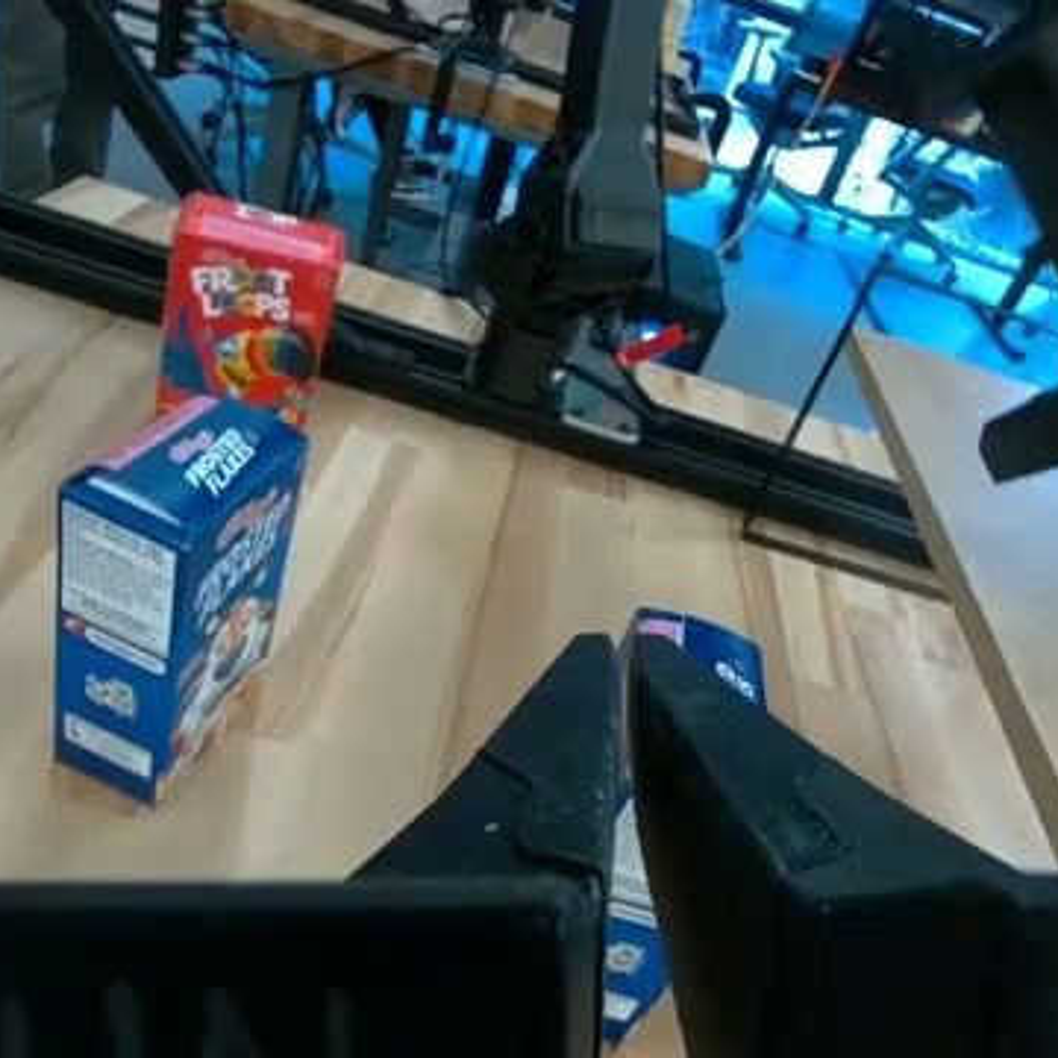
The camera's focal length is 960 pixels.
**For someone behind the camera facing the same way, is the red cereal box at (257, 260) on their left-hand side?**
yes

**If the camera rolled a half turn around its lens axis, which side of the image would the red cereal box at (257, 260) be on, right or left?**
right

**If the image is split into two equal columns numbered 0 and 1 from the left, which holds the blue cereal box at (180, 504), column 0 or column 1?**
column 0

